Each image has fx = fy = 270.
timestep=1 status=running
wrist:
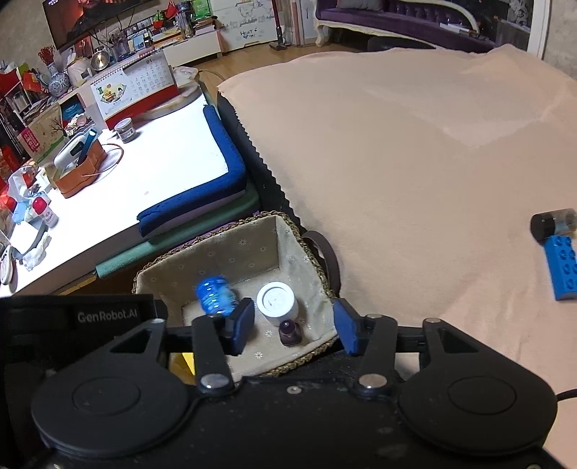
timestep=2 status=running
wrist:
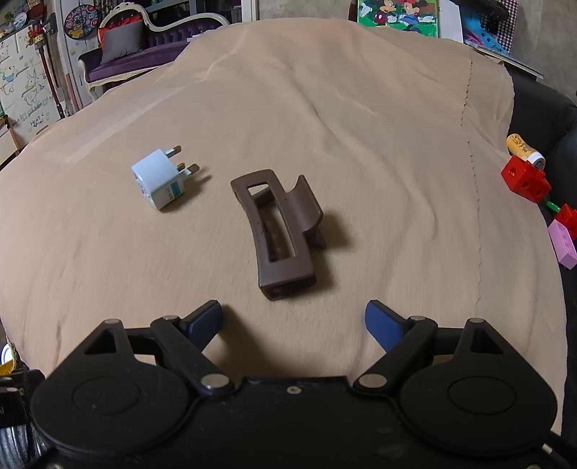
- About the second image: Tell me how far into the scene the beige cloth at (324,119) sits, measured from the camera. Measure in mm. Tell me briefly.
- Depth: 281mm.
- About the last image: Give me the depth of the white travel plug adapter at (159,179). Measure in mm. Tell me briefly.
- About 183mm.
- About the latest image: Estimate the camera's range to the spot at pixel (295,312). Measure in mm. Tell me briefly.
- About 152mm.
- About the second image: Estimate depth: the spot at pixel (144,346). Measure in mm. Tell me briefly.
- 77mm or so.
